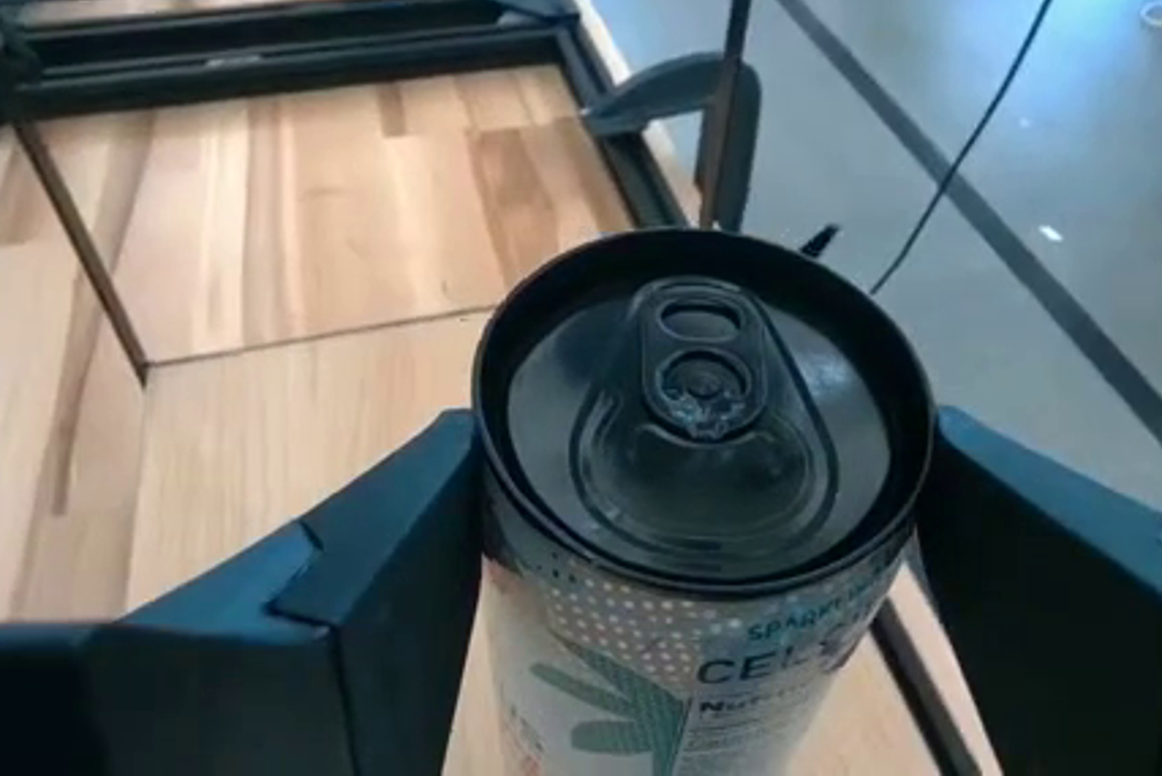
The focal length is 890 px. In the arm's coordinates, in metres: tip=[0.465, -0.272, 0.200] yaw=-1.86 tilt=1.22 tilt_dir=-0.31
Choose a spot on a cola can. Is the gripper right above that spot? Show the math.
Cola can: pixel (703, 407)
Going straight down, the gripper lands at: (711, 441)
Offset right in the picture ≈ -0.003 m
Offset up in the picture ≈ -0.002 m
Picture right, in the arm's axes = (cos(yaw), sin(yaw)) = (cos(-1.86), sin(-1.86)) = (-0.285, -0.958)
Picture up, in the arm's axes = (-sin(yaw), cos(yaw)) = (0.958, -0.285)
Move = offset right × picture right + offset up × picture up = -0.003 × (-0.285, -0.958) + (-0.002) × (0.958, -0.285) = (-0.001, 0.003) m
New position = tip + move = (0.465, -0.272) + (-0.001, 0.003) = (0.464, -0.269) m
Length of the move = √((-0.001)² + 0.003²) = 0.003 m
Lined up (within 0.02 m)? 0.003 < 0.02, so yes
